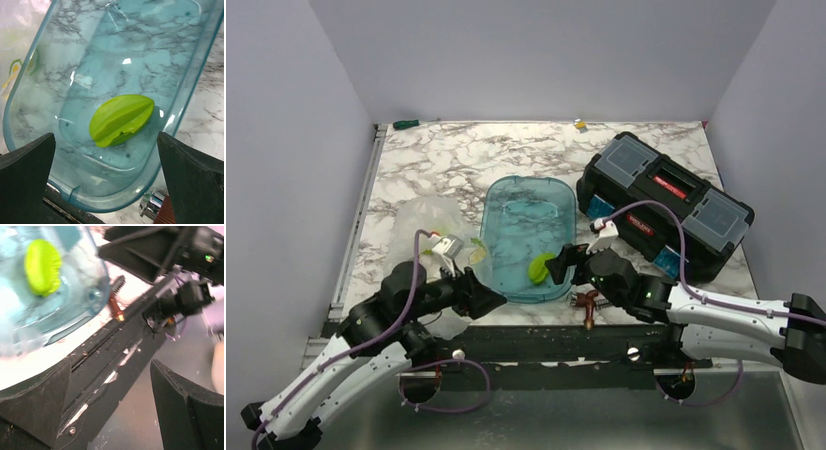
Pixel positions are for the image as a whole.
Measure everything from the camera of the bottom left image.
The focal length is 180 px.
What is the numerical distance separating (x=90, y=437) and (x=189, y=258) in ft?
1.100

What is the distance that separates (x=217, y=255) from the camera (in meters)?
0.237

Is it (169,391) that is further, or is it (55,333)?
(55,333)

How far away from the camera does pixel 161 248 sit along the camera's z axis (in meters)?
0.209

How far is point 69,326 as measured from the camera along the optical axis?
10.20 inches

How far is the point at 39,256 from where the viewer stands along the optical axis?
0.281m

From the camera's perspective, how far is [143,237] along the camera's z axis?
0.206 metres

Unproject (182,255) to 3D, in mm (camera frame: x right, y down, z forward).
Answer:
(93, -109, 239)

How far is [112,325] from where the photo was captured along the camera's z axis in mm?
421

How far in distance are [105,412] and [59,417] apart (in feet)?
0.867

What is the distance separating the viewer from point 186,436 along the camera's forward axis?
0.229ft

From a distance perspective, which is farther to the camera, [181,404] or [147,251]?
[147,251]

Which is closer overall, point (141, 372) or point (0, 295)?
point (0, 295)

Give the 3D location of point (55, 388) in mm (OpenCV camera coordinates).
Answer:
(-34, 31, 111)

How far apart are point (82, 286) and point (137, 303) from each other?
170mm

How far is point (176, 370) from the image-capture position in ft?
1.841

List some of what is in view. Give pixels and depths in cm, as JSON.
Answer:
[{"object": "copper-coloured fitting", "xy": [115, 306], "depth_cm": 41.0}, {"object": "ribbed light green fake fruit", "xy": [42, 267], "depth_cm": 28.1}]

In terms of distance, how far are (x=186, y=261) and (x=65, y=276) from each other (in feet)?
0.739
